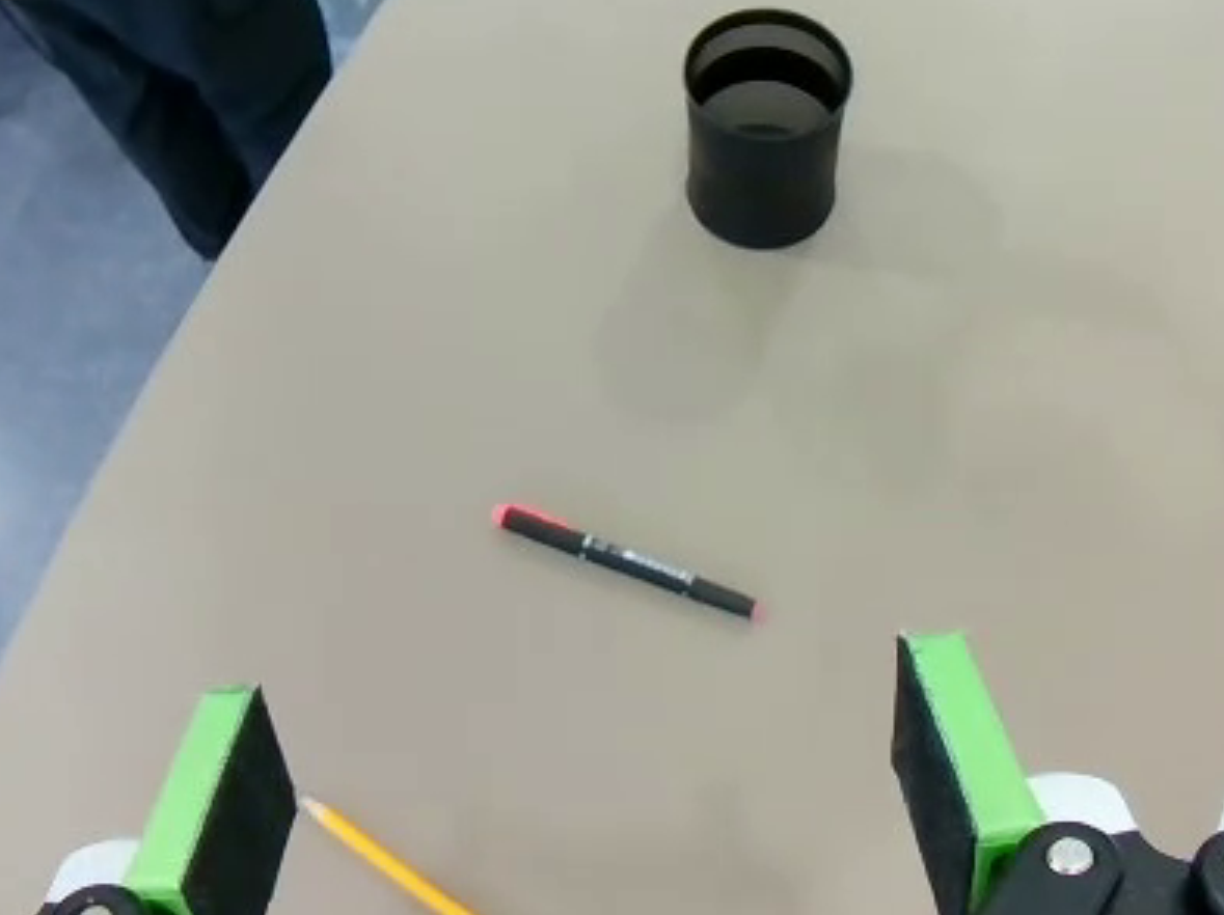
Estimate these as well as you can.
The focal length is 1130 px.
Operator: Please check if the pen holder at <764, 73>'s width goes beyond 10 centimeters. Return a boolean.
Robot: False
Operator: The pen holder at <764, 73> — how long is it in cm?
Robot: 12.5 centimeters
Operator: How far away from the viewer does the pen holder at <764, 73> sit in cm?
Robot: 57.0 centimeters
Operator: camera to the black pen at <527, 524> distance pls
Give it in cm.
Robot: 54.1 centimeters
